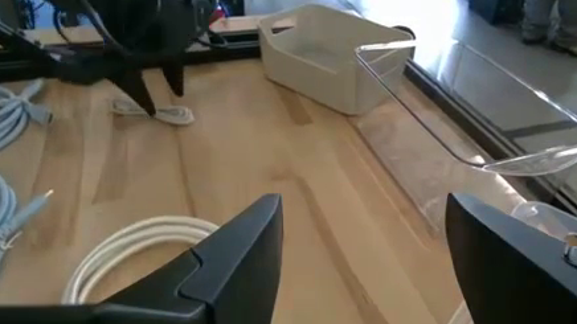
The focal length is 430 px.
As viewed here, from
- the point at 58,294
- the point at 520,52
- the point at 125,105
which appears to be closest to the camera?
the point at 58,294

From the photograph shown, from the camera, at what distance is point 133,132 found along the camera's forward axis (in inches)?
20.67

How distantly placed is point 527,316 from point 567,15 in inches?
126.94

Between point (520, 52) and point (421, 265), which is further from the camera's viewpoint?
point (520, 52)

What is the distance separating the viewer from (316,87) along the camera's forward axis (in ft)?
1.854

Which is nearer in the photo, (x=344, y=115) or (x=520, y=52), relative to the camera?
(x=344, y=115)

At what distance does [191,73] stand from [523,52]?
2.823 m

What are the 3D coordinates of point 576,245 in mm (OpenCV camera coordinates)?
(228, 67, 322)

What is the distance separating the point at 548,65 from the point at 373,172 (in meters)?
2.747

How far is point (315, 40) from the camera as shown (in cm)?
69.1

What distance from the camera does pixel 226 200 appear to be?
17.26 inches

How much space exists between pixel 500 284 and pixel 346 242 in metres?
0.316

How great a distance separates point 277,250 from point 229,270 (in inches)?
1.19

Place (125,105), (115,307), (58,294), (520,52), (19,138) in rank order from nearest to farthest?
(115,307), (58,294), (19,138), (125,105), (520,52)

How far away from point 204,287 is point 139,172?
1.408 ft

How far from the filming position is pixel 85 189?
449 millimetres

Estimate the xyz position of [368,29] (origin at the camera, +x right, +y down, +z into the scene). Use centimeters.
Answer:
(12.2, -20.0, 63.5)

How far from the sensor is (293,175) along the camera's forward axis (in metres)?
0.468

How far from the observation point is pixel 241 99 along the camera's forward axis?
0.587 metres

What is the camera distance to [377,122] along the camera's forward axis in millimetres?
549

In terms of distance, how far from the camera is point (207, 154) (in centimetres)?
49.6

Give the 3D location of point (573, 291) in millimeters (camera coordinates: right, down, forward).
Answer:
(43, 20, 61)

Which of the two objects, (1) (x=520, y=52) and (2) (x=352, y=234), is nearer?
(2) (x=352, y=234)
